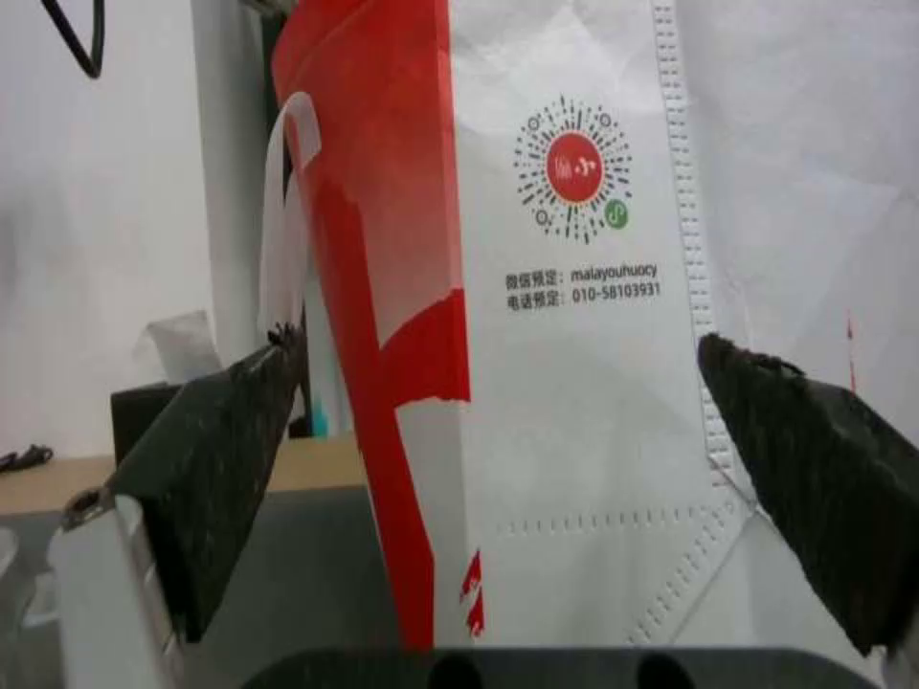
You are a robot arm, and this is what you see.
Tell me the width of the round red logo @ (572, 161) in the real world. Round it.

Approximately 0.02 metres.

